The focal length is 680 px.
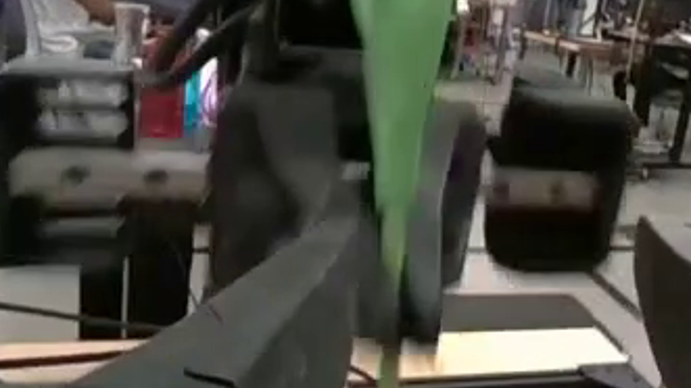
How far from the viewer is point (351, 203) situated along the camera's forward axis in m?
0.158

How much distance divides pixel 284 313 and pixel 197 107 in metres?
0.897

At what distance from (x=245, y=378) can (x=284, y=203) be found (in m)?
0.109

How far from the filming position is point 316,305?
82mm

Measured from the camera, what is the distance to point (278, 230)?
17.5 centimetres

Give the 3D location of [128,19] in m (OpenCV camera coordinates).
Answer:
(-0.303, -0.248, 0.977)

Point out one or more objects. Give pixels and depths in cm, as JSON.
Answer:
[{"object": "leaf", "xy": [408, 3], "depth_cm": 12.6}]

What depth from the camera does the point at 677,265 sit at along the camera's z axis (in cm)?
8.6

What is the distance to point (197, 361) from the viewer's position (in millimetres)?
66

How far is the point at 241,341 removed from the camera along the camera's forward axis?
0.226ft

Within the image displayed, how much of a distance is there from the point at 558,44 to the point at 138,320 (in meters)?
4.942

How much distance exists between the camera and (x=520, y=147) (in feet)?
0.668

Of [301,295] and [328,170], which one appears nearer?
[301,295]

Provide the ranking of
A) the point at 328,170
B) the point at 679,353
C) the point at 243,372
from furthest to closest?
the point at 328,170, the point at 679,353, the point at 243,372

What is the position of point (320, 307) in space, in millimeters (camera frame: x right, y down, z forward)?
(-3, 14, 84)

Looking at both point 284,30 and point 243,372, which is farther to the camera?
point 284,30

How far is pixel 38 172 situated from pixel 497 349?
628mm

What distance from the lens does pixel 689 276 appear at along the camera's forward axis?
0.082 m
